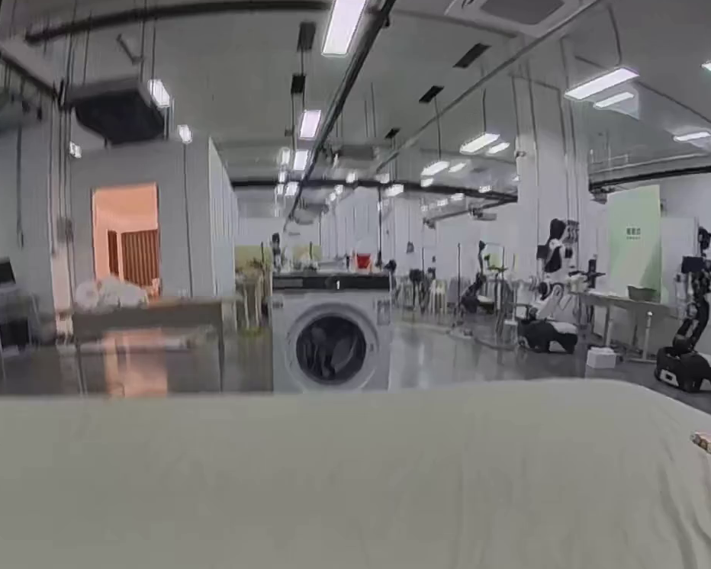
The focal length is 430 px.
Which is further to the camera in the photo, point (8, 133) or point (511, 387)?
point (8, 133)

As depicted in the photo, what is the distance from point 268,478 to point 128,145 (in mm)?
7110

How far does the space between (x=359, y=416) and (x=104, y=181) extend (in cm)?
690.8

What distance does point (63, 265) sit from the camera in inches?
223.77

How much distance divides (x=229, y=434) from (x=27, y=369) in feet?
14.032

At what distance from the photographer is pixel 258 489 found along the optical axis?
511 mm

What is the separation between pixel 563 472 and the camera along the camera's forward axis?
0.580m

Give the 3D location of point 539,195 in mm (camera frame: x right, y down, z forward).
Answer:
(3056, -1580, 6892)

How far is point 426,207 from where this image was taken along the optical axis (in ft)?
27.000

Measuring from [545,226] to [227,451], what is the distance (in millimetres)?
7257

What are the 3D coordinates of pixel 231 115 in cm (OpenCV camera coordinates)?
(-232.6, -353.2, 828.1)

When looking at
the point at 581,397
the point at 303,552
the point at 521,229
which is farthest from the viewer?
the point at 521,229

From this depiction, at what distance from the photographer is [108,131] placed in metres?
5.515

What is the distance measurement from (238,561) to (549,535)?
35.7cm

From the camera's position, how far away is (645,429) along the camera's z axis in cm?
77.7

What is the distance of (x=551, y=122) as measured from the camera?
22.584 ft

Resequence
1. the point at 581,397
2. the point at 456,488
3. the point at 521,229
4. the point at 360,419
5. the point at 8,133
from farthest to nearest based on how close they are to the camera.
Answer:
the point at 521,229 > the point at 8,133 > the point at 581,397 > the point at 360,419 > the point at 456,488

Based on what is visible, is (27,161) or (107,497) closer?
(107,497)

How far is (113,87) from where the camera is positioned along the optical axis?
4.787 m

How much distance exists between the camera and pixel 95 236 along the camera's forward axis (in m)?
6.193

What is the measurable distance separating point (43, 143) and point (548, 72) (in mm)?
8204

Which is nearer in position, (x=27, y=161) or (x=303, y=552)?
(x=303, y=552)

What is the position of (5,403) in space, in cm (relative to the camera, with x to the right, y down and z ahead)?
(-84.6, 24.7, 78.6)
